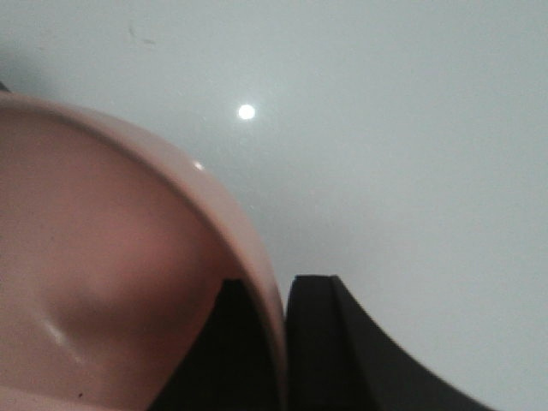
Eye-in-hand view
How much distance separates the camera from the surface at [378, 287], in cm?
29.8 cm
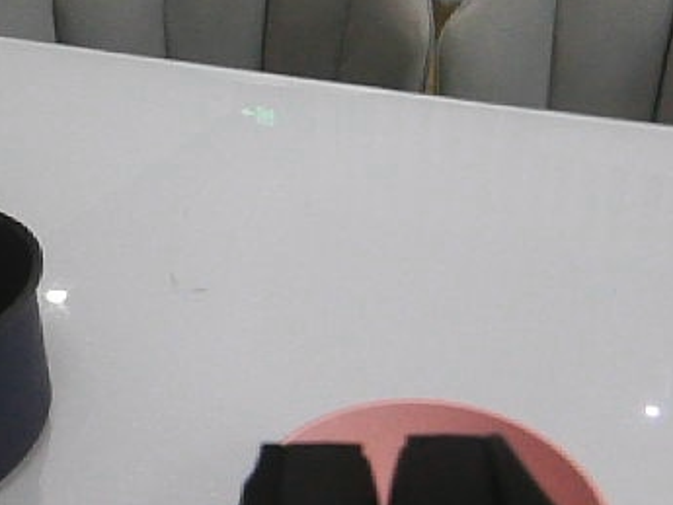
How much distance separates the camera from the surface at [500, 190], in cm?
72.9 cm
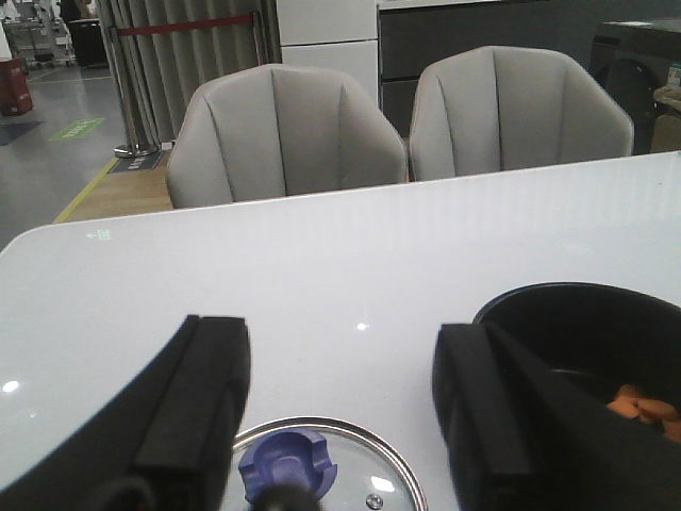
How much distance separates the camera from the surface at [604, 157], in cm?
111.5 cm
